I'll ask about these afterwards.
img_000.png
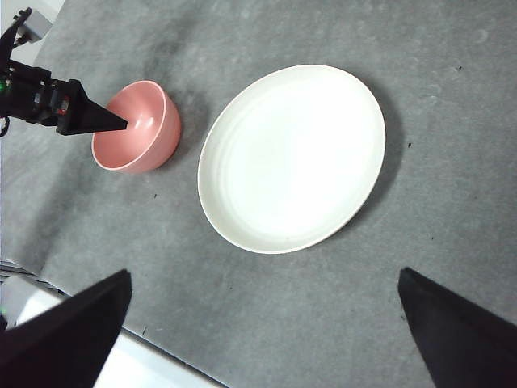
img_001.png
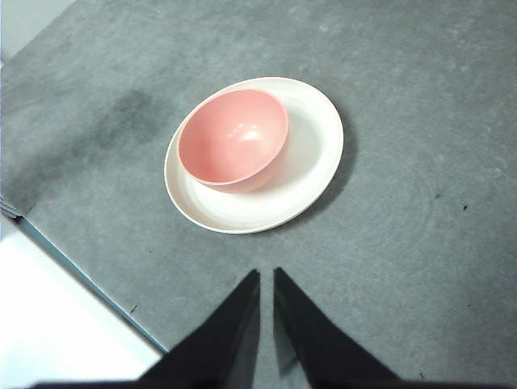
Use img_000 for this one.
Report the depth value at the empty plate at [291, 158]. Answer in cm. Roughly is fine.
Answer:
37
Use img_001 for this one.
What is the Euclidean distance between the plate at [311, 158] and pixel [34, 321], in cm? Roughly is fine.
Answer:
34
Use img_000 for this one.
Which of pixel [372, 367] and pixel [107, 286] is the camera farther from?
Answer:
pixel [372, 367]
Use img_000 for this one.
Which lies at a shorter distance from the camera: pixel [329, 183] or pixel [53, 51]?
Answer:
pixel [329, 183]
